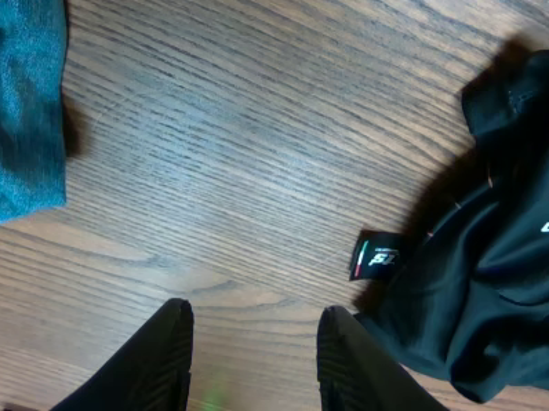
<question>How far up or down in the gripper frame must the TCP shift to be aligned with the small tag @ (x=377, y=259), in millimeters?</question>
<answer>57 millimeters down.</answer>
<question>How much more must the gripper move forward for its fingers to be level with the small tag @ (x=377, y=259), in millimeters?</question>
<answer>94 millimeters.</answer>
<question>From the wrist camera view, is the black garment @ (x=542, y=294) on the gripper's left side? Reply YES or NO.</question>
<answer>NO.</answer>
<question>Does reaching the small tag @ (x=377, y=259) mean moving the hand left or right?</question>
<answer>Right.</answer>
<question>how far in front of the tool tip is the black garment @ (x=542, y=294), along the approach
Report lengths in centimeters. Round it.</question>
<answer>5 centimeters.</answer>
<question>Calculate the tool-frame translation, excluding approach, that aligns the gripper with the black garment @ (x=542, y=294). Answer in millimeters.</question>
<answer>105 millimeters to the right, 42 millimeters down.</answer>
